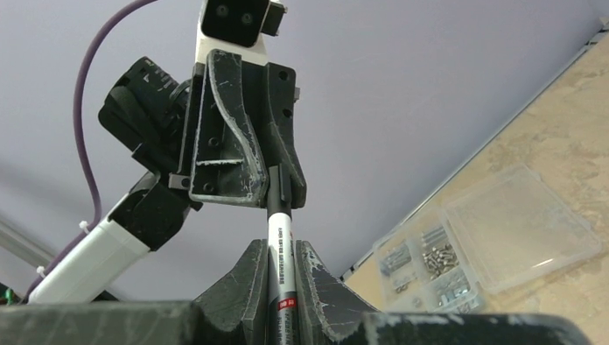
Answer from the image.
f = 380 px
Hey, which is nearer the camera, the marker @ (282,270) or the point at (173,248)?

The marker @ (282,270)

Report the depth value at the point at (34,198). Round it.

66 centimetres

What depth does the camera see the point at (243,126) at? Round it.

21 centimetres

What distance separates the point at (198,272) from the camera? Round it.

76 centimetres

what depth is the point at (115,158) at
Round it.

66 centimetres

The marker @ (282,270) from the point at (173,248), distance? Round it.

67 centimetres

